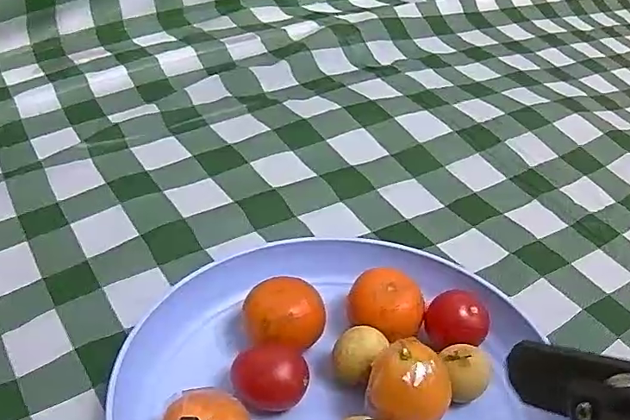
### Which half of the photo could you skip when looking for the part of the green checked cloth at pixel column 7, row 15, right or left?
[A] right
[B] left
A

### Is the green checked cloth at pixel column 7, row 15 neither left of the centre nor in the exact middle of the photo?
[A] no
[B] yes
A

